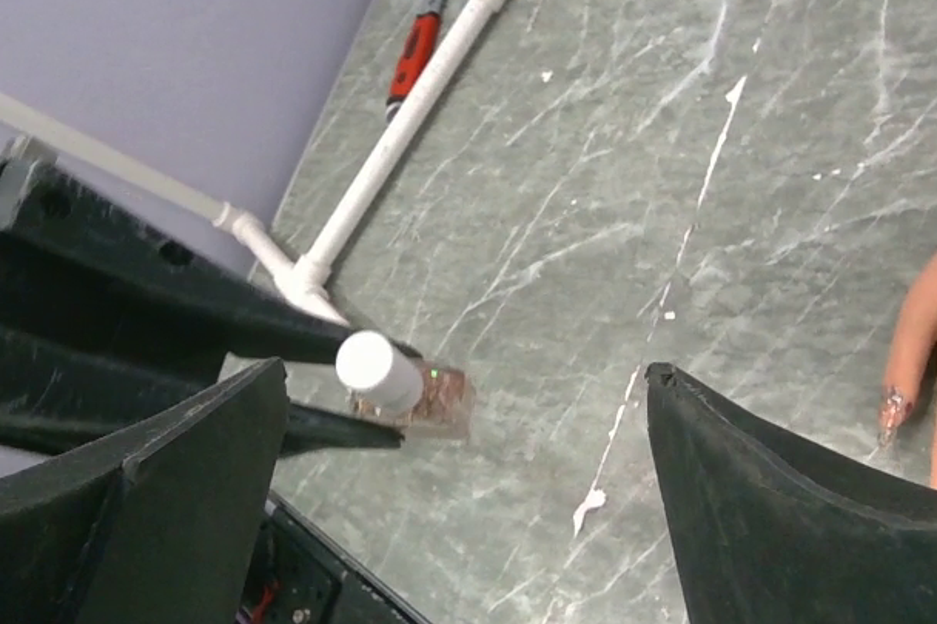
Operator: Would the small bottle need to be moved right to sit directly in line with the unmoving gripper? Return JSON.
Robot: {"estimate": true}
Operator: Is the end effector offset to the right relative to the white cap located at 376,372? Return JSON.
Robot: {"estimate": true}
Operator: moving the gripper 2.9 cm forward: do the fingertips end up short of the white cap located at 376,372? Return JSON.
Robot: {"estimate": false}
